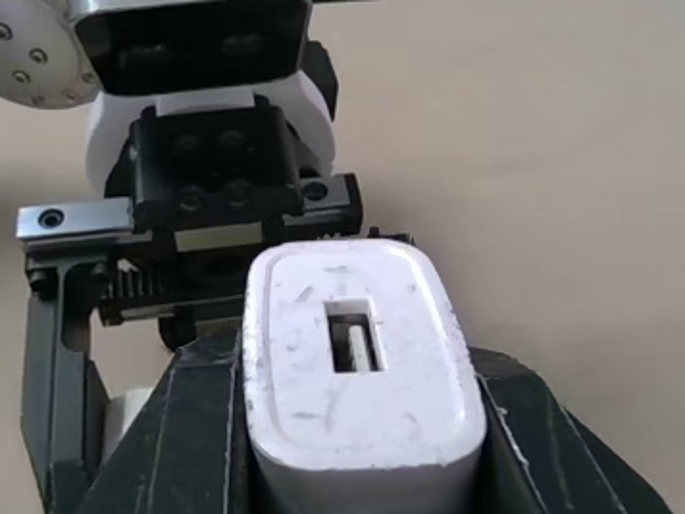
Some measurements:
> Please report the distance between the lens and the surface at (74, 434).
~13.1 centimeters
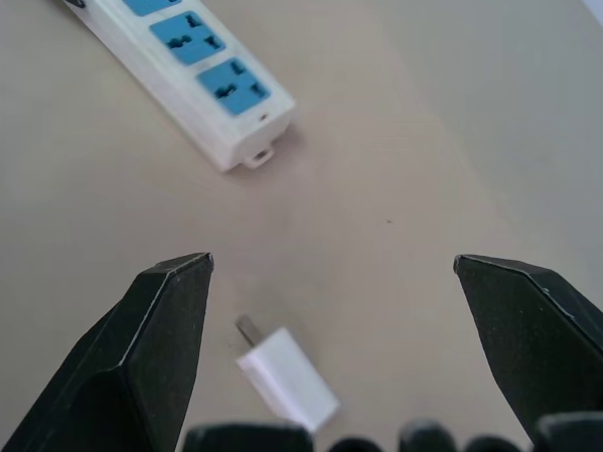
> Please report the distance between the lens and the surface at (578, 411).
~6.3 centimeters
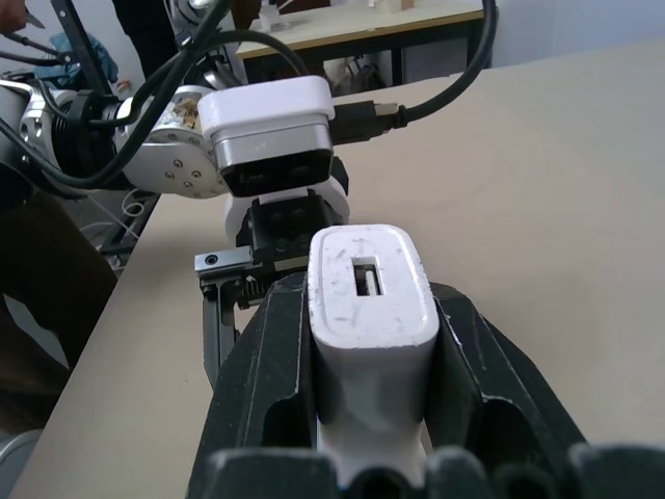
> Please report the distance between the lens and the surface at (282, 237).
~17.7 centimeters
